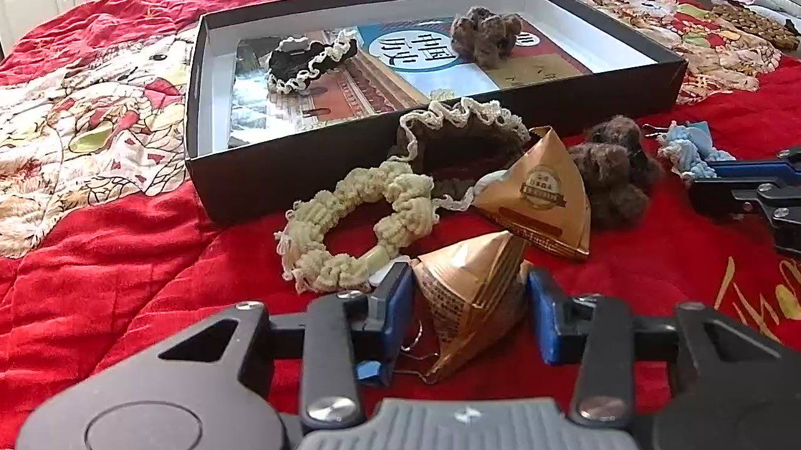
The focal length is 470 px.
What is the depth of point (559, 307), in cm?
10.6
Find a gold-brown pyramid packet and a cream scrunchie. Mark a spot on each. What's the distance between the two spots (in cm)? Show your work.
Gold-brown pyramid packet: pixel (541, 201), depth ~ 19.9 cm
Cream scrunchie: pixel (320, 272), depth ~ 17.6 cm
Offset in the image plane ~ 9.5 cm
Depth offset = 19.9 - 17.6 = 2.3 cm
Total distance = sqrt(offset in the image plane**2 + depth offset**2) = sqrt(9.5**2 + 2.3**2) = 9.8 cm
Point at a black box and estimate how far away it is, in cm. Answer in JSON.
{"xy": [247, 182], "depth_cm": 19.6}
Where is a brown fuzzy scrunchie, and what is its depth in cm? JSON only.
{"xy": [618, 173], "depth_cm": 20.8}
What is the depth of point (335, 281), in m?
0.175
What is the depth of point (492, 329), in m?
0.137
